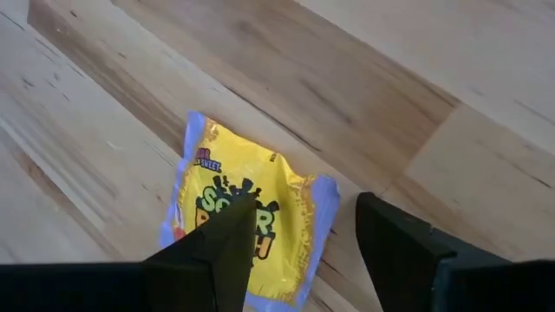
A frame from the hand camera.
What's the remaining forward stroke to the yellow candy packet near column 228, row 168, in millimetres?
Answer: 11mm
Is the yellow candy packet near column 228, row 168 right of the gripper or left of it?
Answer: left
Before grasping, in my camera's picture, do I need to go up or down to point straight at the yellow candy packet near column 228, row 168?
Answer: up
